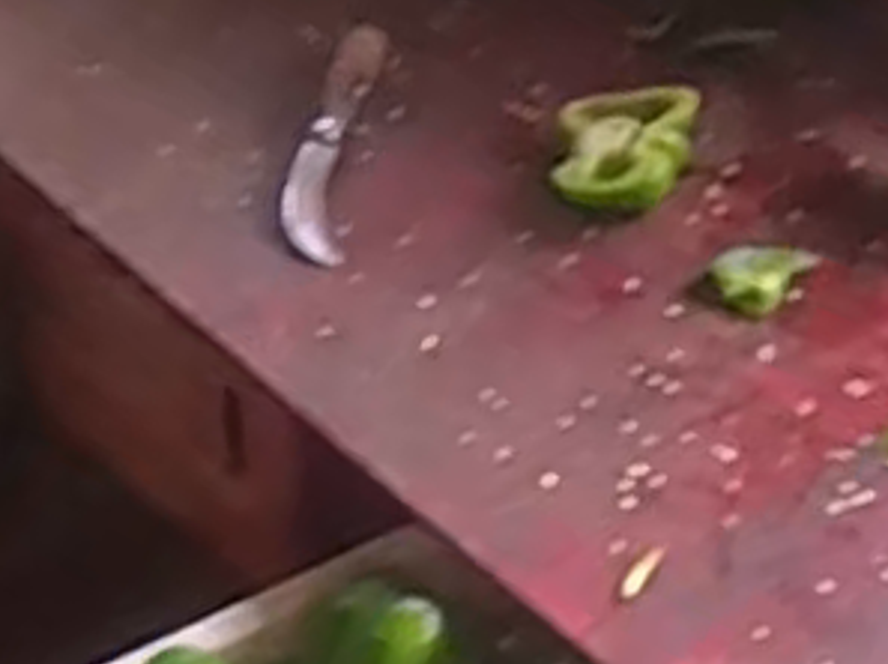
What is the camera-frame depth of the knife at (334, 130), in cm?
97.9
